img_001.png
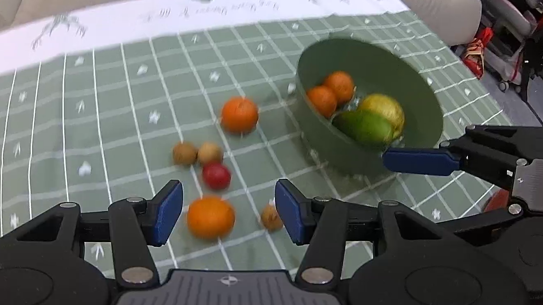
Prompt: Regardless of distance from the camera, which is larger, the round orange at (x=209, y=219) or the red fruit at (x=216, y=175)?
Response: the round orange

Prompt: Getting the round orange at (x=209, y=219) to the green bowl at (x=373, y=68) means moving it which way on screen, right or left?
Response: right

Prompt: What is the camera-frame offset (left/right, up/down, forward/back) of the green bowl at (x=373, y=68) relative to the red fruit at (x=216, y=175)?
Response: right: 0.221 meters, then up: 0.129 meters, then forward: 0.093 meters

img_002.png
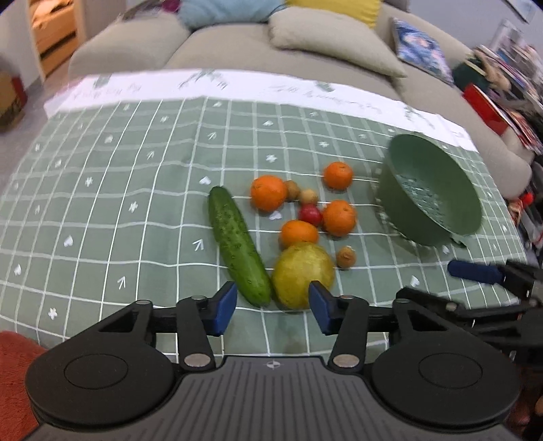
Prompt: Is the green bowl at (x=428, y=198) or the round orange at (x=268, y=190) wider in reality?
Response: the green bowl

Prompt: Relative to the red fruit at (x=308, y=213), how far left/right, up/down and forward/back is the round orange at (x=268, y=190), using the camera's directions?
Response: left: 0.050 meters, then up: 0.027 meters, then back: 0.014 meters

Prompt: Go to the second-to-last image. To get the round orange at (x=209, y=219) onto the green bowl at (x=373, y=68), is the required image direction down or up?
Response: up

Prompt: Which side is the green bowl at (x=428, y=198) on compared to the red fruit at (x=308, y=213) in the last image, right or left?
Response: right

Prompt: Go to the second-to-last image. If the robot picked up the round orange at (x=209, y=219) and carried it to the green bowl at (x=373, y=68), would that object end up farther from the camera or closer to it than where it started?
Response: farther

